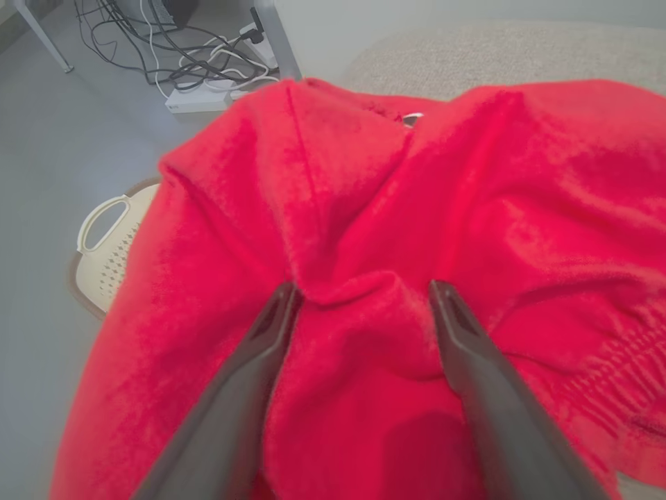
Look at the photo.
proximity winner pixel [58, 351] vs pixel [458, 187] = pixel [458, 187]
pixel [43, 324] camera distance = 71.0 centimeters
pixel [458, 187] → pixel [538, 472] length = 7.4 centimeters
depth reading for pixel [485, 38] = 23.7 centimeters
